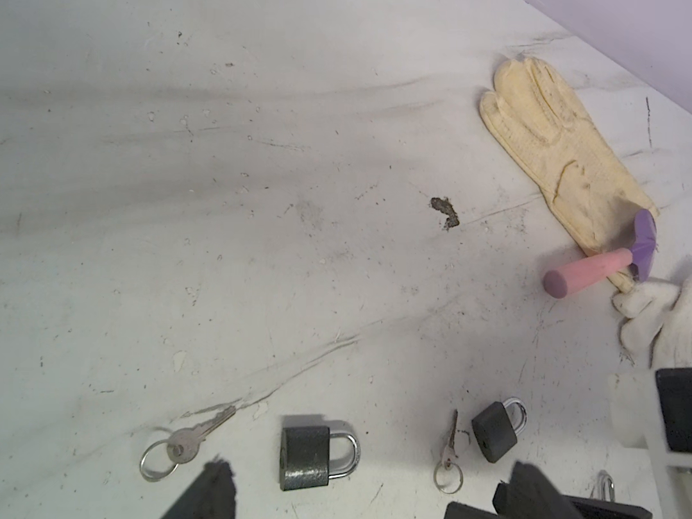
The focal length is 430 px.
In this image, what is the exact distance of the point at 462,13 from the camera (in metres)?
0.421

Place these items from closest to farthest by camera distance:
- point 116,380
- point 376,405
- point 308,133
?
1. point 116,380
2. point 376,405
3. point 308,133

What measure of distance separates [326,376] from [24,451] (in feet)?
0.519

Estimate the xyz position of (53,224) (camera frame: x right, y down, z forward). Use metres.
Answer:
(-0.159, -0.019, 0.250)

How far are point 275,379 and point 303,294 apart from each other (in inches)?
2.11

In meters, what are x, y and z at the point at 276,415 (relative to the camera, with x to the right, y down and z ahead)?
(-0.042, 0.090, 0.275)

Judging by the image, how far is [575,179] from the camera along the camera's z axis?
42.9 cm

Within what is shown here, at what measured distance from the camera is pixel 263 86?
1.041 ft

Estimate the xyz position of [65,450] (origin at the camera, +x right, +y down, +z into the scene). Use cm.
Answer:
(-14.0, 9.0, 23.2)

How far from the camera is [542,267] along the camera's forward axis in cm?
39.6

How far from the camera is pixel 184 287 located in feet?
0.884

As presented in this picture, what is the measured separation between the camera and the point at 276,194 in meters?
0.304

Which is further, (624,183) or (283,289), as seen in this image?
(624,183)

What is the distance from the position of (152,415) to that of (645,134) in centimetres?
60.1

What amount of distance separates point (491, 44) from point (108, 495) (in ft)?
1.521

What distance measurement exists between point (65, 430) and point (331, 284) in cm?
16.4

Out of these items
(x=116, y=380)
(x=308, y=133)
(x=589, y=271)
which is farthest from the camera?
(x=589, y=271)

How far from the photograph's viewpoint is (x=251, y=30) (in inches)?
12.69

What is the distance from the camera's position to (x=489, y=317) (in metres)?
0.357

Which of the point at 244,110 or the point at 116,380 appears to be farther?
the point at 244,110

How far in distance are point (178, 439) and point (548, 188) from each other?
368 mm

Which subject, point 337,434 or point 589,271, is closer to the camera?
point 337,434

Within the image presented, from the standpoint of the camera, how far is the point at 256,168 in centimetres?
30.2
